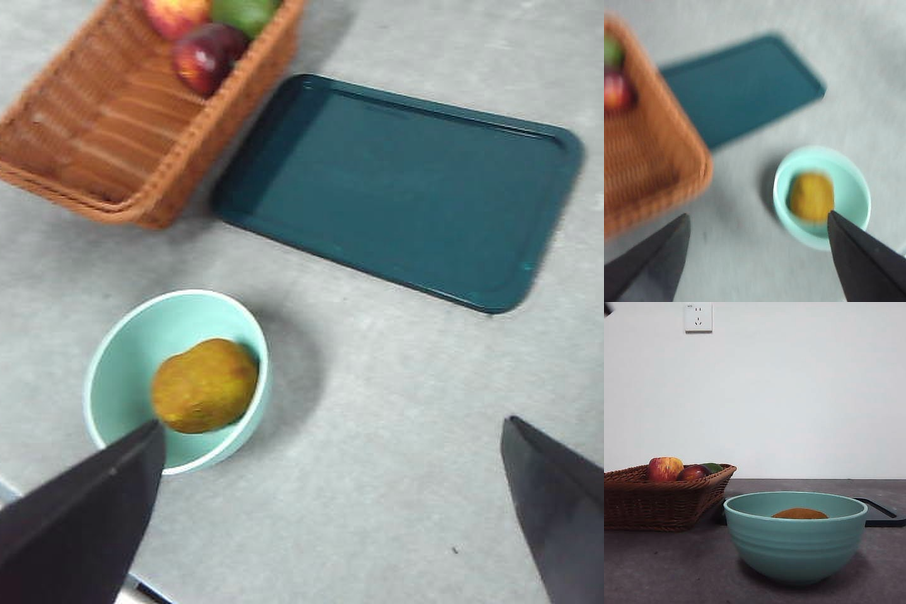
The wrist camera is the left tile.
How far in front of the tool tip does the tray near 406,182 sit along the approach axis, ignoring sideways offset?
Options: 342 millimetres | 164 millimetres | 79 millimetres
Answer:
342 millimetres
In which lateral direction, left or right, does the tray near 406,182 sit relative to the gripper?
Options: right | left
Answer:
right
